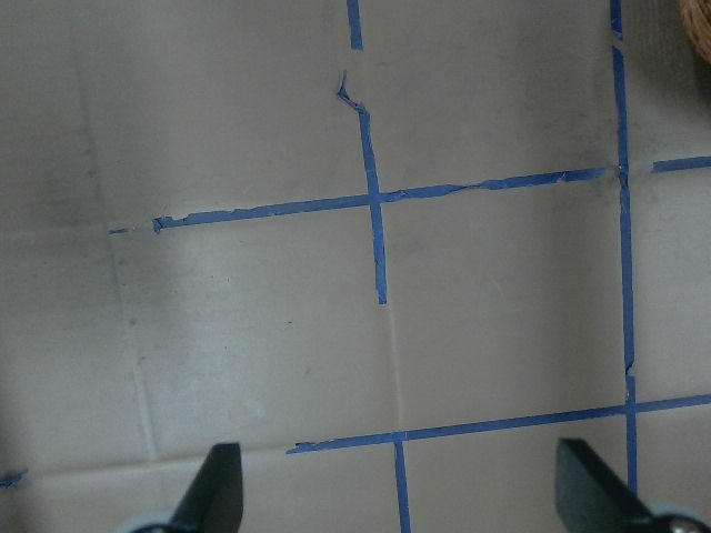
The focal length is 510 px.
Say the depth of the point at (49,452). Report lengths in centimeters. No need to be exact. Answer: 51 centimeters.
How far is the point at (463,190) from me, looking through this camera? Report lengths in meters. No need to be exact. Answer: 0.48 meters.
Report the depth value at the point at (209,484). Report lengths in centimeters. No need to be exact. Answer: 12 centimeters.
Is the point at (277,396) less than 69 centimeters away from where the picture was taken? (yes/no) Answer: Yes.
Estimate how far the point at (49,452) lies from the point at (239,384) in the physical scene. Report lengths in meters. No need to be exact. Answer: 0.20 meters.
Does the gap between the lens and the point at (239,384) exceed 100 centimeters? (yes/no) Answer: No.
